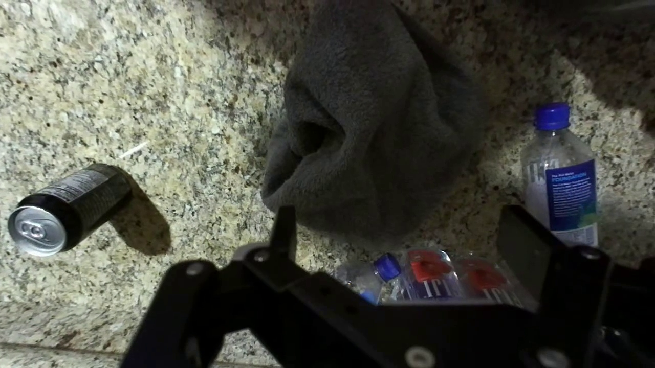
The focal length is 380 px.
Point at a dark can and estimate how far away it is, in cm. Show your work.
Pixel: (72, 209)
Edge pixels: (56, 181), (84, 238)
Size in pixels = sqrt((84 - 56)^2 + (238 - 181)^2) = 64 px
Physical size ≈ 6.5 cm
Depth = focal length * physical size / size in pixels = 380 * 6.5 / 64 = 38.6 cm
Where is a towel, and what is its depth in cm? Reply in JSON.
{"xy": [378, 117], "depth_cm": 32.5}
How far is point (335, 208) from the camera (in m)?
0.394
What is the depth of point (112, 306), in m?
0.540
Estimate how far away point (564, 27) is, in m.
0.397
